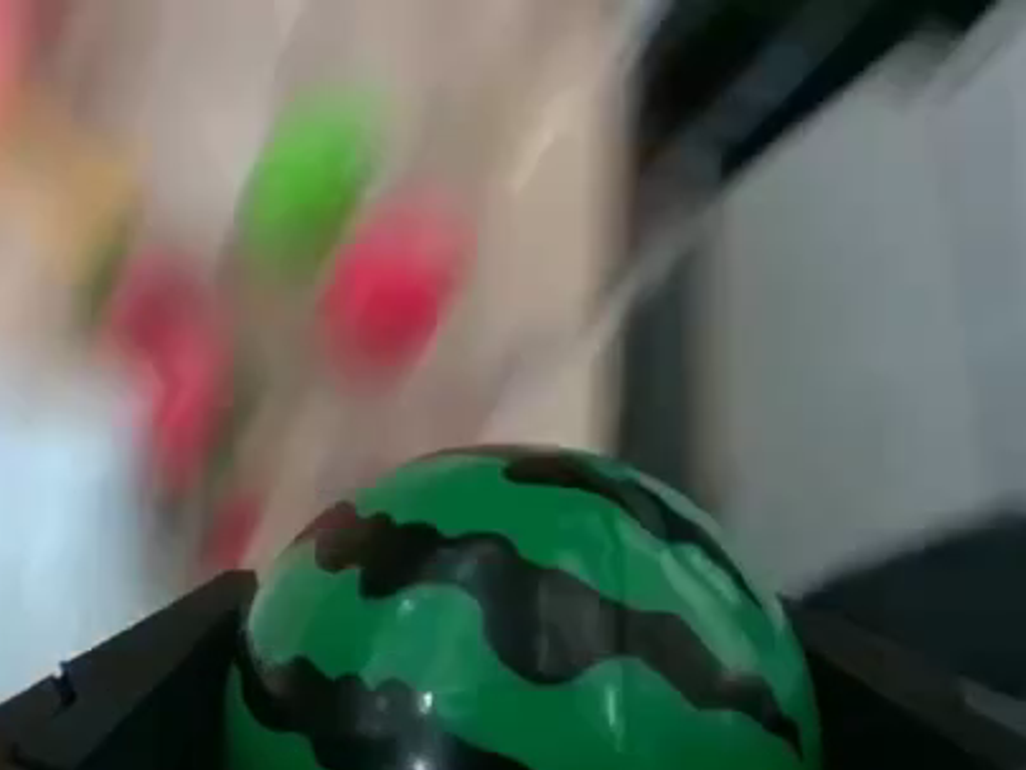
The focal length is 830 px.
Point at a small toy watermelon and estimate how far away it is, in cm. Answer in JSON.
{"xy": [524, 725], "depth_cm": 6.6}
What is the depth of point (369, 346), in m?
0.350
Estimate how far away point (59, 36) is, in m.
0.372
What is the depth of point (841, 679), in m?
0.076
